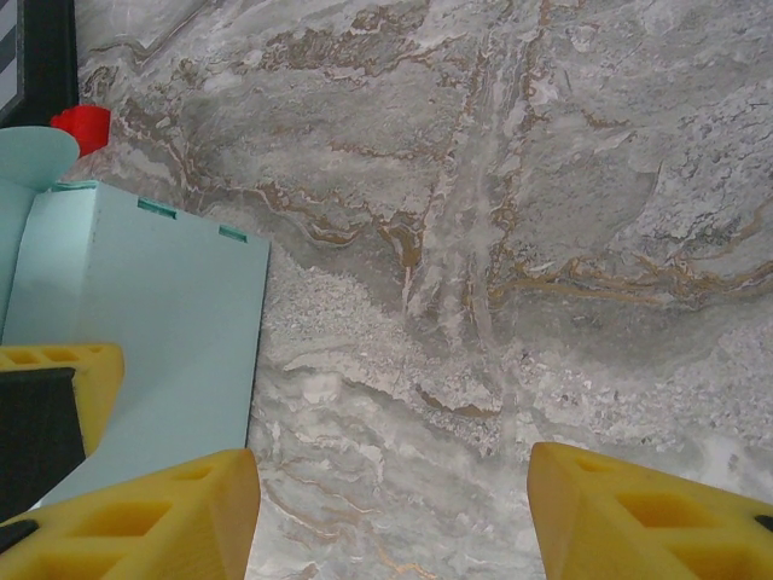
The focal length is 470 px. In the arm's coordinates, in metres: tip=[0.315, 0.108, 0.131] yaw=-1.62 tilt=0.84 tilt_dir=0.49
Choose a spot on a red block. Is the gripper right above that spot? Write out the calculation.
Red block: pixel (82, 123)
Spot straight below the gripper: (534, 436)
Error right in the image ≈ -0.333 m
Error up in the image ≈ 0.245 m
Image right, in the arm's axes = (cos(yaw), sin(yaw)) = (cos(-1.62), sin(-1.62)) = (-0.049, -0.999)
Image up, in the arm's axes = (-sin(yaw), cos(yaw)) = (0.999, -0.049)
Move = error right × image right + error up × image up = -0.333 × (-0.049, -0.999) + 0.245 × (0.999, -0.049) = (0.261, 0.321) m
Target = tip + move = (0.315, 0.108) + (0.261, 0.321) = (0.576, 0.429) m
Distance to move = √(0.261² + 0.321²) = 0.414 m
Lined up (within 0.02 m)? 0.414 ≥ 0.02, so no
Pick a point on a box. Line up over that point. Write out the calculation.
Box: pixel (145, 314)
Spot straight below the gripper: (534, 436)
Error right in the image ≈ -0.147 m
Error up in the image ≈ 0.055 m
Image right, in the arm's axes = (cos(yaw), sin(yaw)) = (cos(-1.62), sin(-1.62)) = (-0.049, -0.999)
Image up, in the arm's axes = (-sin(yaw), cos(yaw)) = (0.999, -0.049)
Move = error right × image right + error up × image up = -0.147 × (-0.049, -0.999) + 0.055 × (0.999, -0.049) = (0.062, 0.144) m
Target = tip + move = (0.315, 0.108) + (0.062, 0.144) = (0.377, 0.252) m
Distance to move = √(0.062² + 0.144²) = 0.157 m
Lined up already (within 0.02 m)? 0.157 ≥ 0.02, so no
